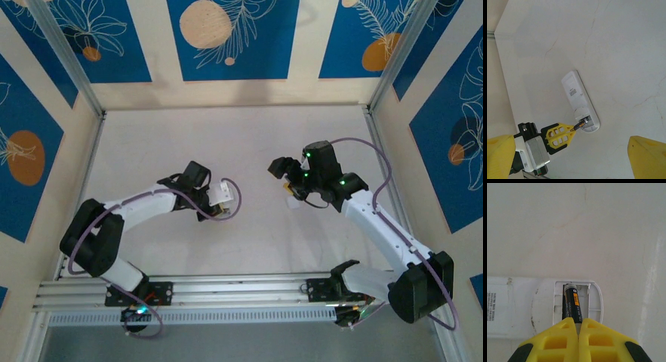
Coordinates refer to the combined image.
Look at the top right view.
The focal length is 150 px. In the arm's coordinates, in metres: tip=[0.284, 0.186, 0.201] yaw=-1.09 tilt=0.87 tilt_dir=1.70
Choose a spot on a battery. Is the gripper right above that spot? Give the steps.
Battery: pixel (581, 123)
Going straight down, the gripper lands at: (665, 95)
Offset right in the image ≈ -0.137 m
Offset up in the image ≈ -0.082 m
Image right, in the arm's axes = (cos(yaw), sin(yaw)) = (cos(-1.09), sin(-1.09)) = (0.462, -0.887)
Image up, in the arm's axes = (-sin(yaw), cos(yaw)) = (0.887, 0.462)
Move = offset right × image right + offset up × image up = -0.137 × (0.462, -0.887) + (-0.082) × (0.887, 0.462) = (-0.136, 0.084) m
Target = tip + move = (0.284, 0.186) + (-0.136, 0.084) = (0.148, 0.270) m
Distance to move = √((-0.136)² + 0.084²) = 0.160 m
Lined up (within 0.02 m)? 0.160 ≥ 0.02, so no
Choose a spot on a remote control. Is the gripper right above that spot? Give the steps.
Remote control: pixel (577, 93)
Going straight down, the gripper lands at: (665, 95)
Offset right in the image ≈ -0.169 m
Offset up in the image ≈ -0.024 m
Image right, in the arm's axes = (cos(yaw), sin(yaw)) = (cos(-1.09), sin(-1.09)) = (0.462, -0.887)
Image up, in the arm's axes = (-sin(yaw), cos(yaw)) = (0.887, 0.462)
Move = offset right × image right + offset up × image up = -0.169 × (0.462, -0.887) + (-0.024) × (0.887, 0.462) = (-0.099, 0.139) m
Target = tip + move = (0.284, 0.186) + (-0.099, 0.139) = (0.185, 0.325) m
Distance to move = √((-0.099)² + 0.139²) = 0.171 m
Lined up (within 0.02 m)? 0.171 ≥ 0.02, so no
